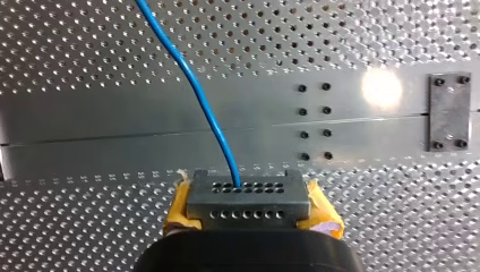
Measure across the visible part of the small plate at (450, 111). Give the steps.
Physical size: about 10.0 cm
Edge pixels: (448, 151), (449, 73)
Size in pixels = sqrt((449 - 448)^2 + (151 - 73)^2) = 78 px
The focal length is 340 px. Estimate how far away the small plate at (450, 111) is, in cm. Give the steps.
Distance from the camera = focal length * physical size / size in pixels = 340 * 10.0 / 78 = 43.6 cm
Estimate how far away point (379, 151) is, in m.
0.453
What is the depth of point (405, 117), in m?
0.443
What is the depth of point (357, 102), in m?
0.442
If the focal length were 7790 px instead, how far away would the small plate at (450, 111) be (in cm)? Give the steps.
Distance from the camera = focal length * physical size / size in pixels = 7790 * 10.0 / 78 = 998.7 cm
